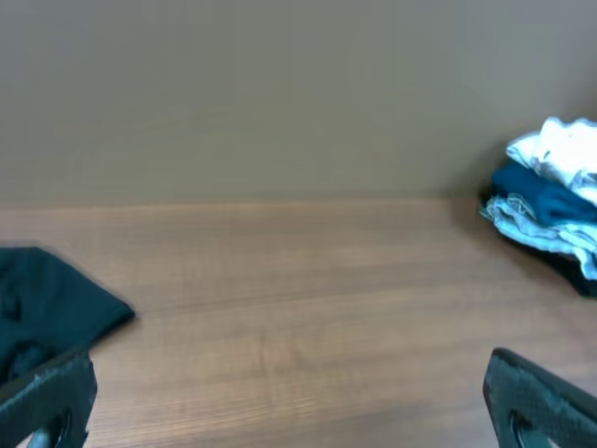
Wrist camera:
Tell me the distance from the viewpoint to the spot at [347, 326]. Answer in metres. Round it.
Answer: 0.44 meters
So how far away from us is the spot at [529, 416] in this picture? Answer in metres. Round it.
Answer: 0.08 meters
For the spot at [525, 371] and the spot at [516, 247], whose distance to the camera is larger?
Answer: the spot at [516, 247]
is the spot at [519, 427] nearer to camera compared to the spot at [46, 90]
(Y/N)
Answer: Y
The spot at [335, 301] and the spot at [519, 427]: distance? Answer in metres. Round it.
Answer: 0.40 meters
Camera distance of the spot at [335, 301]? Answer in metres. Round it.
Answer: 0.48 meters
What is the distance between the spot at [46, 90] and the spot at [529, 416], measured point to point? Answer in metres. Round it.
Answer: 0.59 meters
